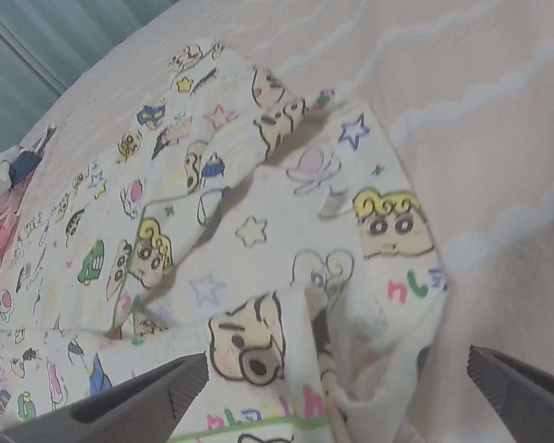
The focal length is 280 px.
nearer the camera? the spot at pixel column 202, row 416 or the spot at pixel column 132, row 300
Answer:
the spot at pixel column 202, row 416
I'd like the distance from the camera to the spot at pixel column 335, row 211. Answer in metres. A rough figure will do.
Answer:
0.15 meters
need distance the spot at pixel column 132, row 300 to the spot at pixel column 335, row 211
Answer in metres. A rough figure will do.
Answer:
0.15 meters
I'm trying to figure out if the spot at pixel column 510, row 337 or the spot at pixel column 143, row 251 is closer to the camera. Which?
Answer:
the spot at pixel column 510, row 337
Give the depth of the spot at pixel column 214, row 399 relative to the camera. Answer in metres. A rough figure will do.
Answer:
0.11 meters
